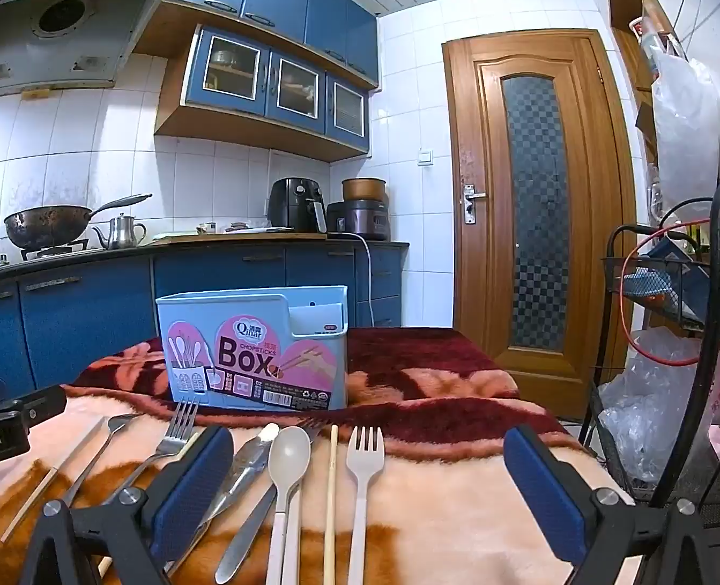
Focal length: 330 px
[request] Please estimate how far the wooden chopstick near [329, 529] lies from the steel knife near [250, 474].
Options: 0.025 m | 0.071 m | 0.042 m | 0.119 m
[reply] 0.071 m
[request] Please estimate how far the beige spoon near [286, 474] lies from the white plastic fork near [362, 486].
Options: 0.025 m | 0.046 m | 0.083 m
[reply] 0.046 m
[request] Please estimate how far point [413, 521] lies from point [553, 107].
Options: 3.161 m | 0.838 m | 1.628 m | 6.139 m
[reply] 1.628 m
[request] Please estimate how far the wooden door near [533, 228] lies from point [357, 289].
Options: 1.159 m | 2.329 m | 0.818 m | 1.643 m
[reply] 0.818 m
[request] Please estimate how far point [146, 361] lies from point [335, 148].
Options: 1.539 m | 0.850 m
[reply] 1.539 m
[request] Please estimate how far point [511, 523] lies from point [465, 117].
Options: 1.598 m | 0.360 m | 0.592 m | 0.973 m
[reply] 1.598 m
